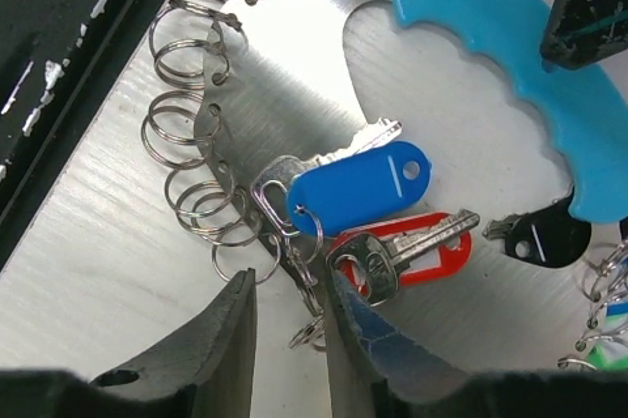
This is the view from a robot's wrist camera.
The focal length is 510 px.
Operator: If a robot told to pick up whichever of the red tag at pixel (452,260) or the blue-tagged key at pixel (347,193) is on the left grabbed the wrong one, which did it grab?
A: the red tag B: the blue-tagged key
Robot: A
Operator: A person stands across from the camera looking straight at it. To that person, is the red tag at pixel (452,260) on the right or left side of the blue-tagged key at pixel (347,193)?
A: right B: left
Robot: B
